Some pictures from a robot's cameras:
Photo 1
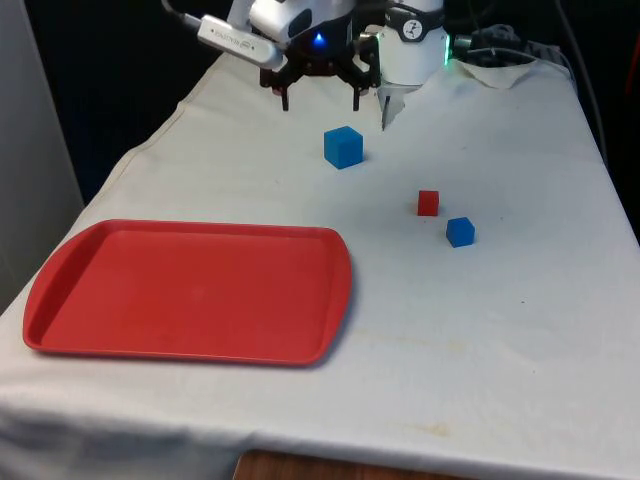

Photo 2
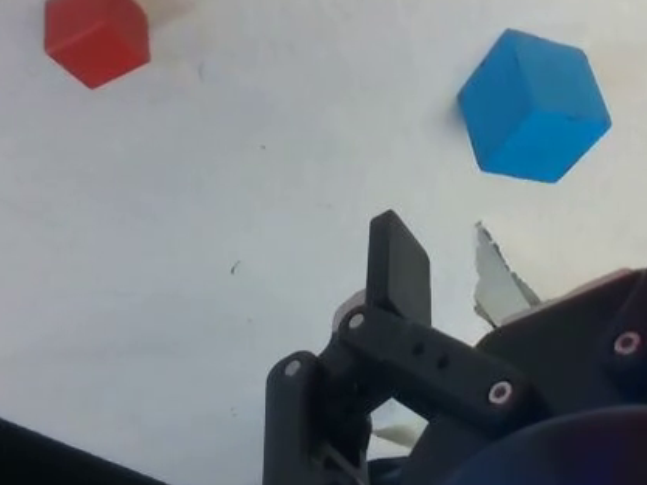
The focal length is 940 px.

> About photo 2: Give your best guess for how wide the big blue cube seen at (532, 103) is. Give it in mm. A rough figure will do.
It's about 78 mm across.
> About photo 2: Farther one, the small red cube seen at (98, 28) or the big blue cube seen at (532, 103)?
The big blue cube is further.
